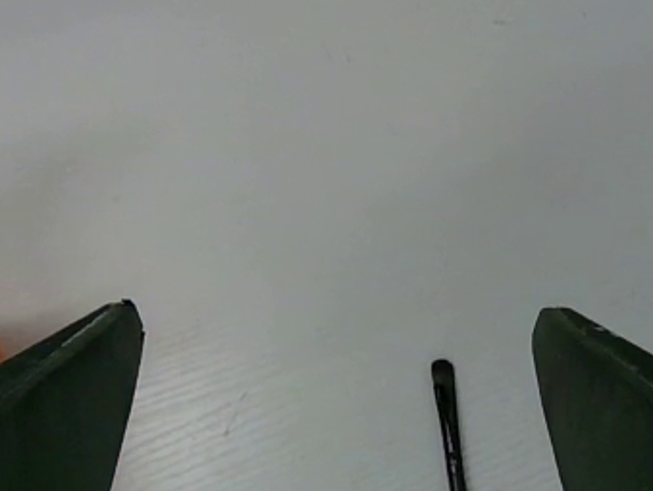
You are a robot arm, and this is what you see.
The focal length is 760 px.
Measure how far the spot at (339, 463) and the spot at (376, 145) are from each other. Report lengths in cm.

Best guess: 16.3 cm.

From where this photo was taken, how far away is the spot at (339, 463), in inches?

The camera is 13.3 in from the spot at (339, 463).

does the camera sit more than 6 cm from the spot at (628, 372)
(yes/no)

Yes

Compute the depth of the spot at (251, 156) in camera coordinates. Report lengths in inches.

The spot at (251, 156) sits about 16.1 in away.

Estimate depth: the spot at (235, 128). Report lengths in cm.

Maybe 41.7 cm.

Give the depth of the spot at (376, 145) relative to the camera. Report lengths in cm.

Depth: 40.1 cm.

